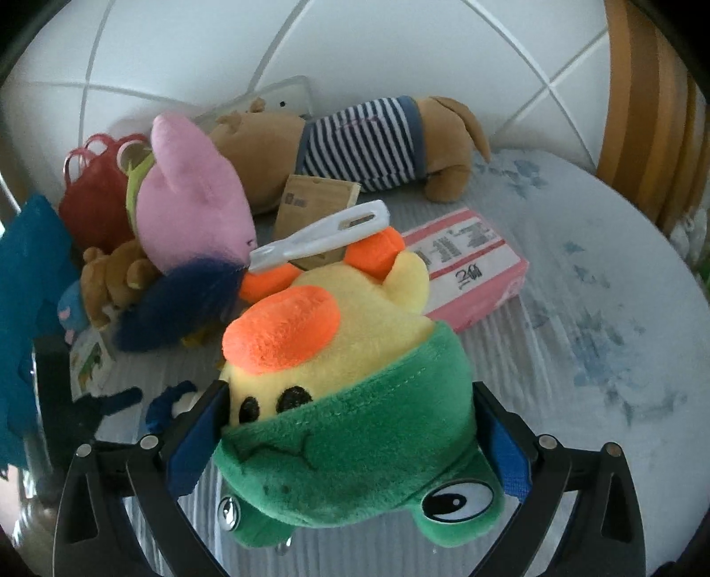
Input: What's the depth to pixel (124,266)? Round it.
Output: approx. 25 centimeters
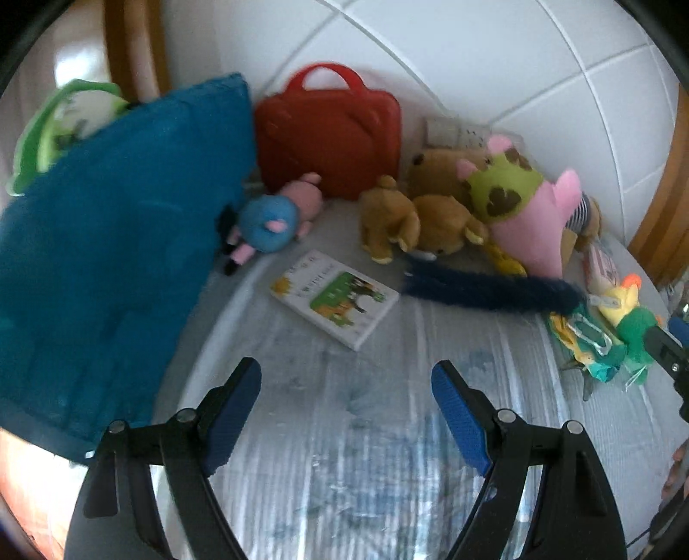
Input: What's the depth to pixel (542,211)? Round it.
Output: approx. 29 centimeters
